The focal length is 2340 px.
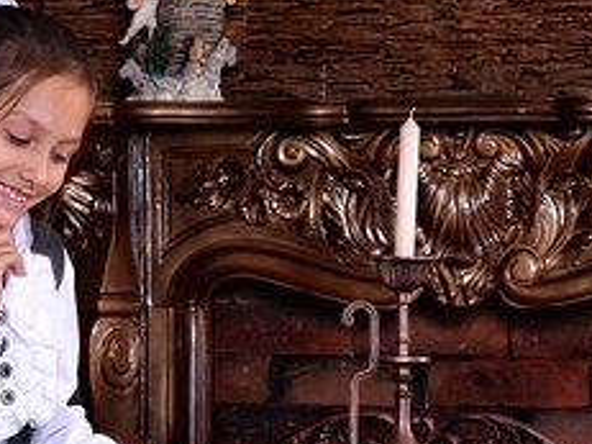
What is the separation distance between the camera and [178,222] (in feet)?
13.8

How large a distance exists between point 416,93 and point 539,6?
0.30 metres

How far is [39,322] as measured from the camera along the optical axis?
115 inches

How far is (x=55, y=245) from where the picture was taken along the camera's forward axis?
3073 mm

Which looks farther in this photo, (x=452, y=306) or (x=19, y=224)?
(x=452, y=306)

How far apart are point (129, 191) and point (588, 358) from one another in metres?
0.87

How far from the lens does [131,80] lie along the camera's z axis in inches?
174

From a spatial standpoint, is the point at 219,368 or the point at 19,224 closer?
the point at 19,224

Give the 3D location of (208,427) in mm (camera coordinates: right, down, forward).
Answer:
(-158, 371, 4230)

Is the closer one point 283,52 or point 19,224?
point 19,224

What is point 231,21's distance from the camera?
14.8 ft

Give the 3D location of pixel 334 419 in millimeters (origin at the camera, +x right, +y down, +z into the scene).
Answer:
(68, 348, 4123)

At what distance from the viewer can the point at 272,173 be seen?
13.7 ft

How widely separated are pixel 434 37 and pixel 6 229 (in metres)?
1.80

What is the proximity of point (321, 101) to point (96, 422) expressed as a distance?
0.71m

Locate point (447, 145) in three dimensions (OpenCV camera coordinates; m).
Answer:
(0.26, -0.13, 4.10)

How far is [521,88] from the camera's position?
440 cm

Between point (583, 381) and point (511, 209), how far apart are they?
33 cm

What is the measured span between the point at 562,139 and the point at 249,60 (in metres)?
0.72

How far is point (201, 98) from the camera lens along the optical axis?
4.25 m

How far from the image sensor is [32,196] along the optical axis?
2845 mm
